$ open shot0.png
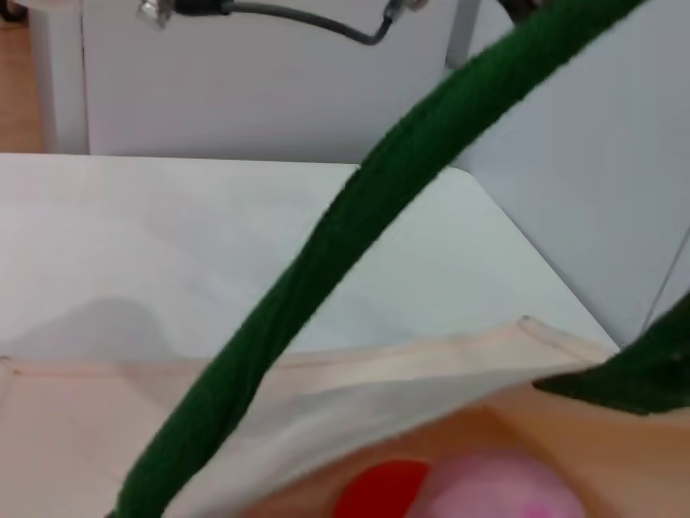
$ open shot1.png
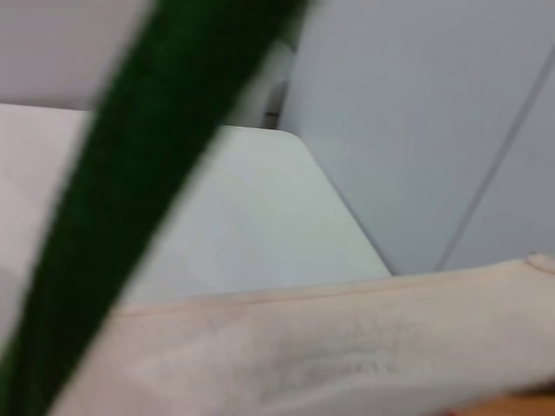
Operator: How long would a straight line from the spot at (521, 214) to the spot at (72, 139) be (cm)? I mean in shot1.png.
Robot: approx. 43.6 centimetres
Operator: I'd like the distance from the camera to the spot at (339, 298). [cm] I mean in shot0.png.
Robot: approx. 50.1 centimetres
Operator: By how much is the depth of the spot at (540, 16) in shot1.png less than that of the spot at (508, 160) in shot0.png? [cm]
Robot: 29.8 centimetres
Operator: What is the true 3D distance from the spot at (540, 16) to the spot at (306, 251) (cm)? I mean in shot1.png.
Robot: approx. 27.2 centimetres
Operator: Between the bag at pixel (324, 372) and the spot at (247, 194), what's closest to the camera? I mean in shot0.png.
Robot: the bag at pixel (324, 372)
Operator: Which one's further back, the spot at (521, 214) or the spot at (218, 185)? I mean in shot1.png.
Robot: the spot at (218, 185)
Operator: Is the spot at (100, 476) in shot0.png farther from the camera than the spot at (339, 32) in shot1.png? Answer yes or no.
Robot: no
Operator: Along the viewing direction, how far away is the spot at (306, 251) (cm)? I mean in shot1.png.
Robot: approx. 50.5 centimetres
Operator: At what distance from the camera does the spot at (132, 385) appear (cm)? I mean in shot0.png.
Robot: approx. 39.4 centimetres
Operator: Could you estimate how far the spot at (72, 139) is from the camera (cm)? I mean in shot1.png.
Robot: approx. 55.5 centimetres
